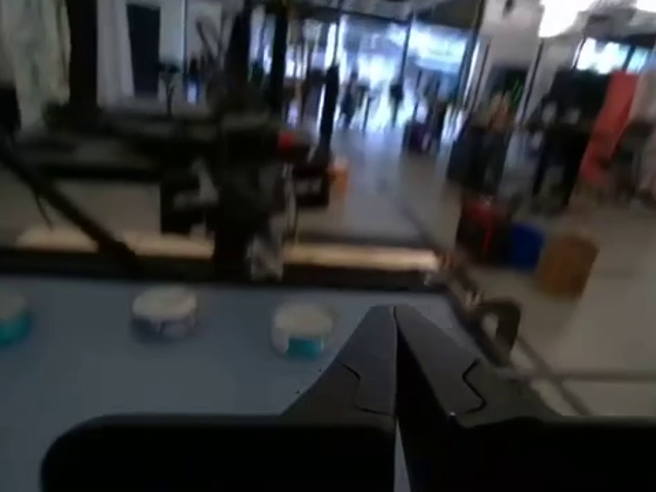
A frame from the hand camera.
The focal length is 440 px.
Prompt: Depth reading at the spot at pixel (582, 194)?
Response: 4.56m

Prompt: what's the gap in depth from the spot at pixel (190, 312) to the spot at pixel (643, 200)
Response: 3.84m

Prompt: How long would a straight line from the spot at pixel (197, 346) to the spot at pixel (582, 194) be?
Response: 4.96m

Prompt: Tell me how far into the scene the spot at pixel (431, 107) sits, measured from the camera.
Response: 4.70m

Prompt: Am I right that the spot at pixel (197, 346) is closer to the camera than the spot at pixel (584, 140), or not?
Response: yes

Prompt: What's the distance to the spot at pixel (395, 302) from the camera position?
Response: 0.73m

Prompt: Give the 3D distance separating the spot at pixel (190, 312) and the spot at pixel (584, 140).
Response: 4.89m

Prompt: Can you estimate how far the spot at pixel (395, 302) is from the spot at pixel (431, 107)?
Response: 4.39m

